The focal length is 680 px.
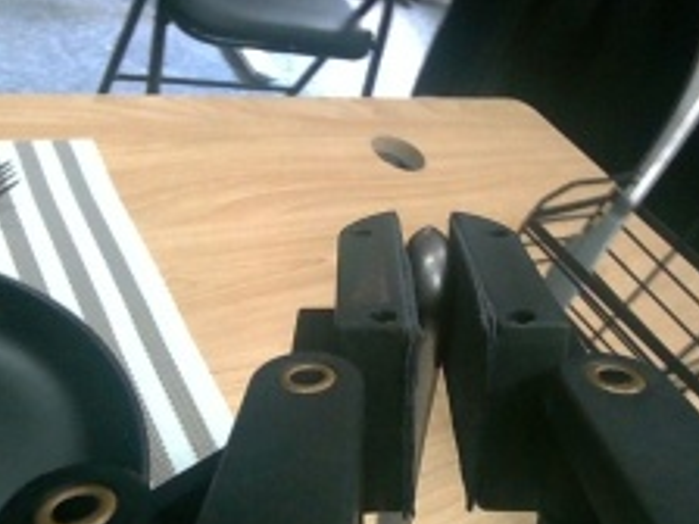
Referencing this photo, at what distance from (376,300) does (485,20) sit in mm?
1588

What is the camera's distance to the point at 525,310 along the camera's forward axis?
7.9cm

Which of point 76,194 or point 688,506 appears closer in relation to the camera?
point 688,506

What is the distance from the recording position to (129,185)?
434 mm

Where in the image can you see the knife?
(425, 254)

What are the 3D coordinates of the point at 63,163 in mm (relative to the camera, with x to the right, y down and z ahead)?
(-179, -62, 427)

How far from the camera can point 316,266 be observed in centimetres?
43.9

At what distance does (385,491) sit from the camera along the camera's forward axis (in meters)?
0.082

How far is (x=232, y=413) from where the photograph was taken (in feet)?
1.108

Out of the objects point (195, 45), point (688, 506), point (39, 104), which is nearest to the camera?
point (688, 506)

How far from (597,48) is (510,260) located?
165.1 cm

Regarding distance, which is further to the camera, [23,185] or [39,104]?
[39,104]

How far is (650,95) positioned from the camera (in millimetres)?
1471

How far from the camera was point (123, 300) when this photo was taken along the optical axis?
364 mm

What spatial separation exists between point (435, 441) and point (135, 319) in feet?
0.566

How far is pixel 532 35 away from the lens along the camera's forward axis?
157.0cm

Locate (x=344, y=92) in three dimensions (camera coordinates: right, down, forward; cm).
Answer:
(-1.2, -48.4, 192.2)

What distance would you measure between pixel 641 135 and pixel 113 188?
136.5 centimetres
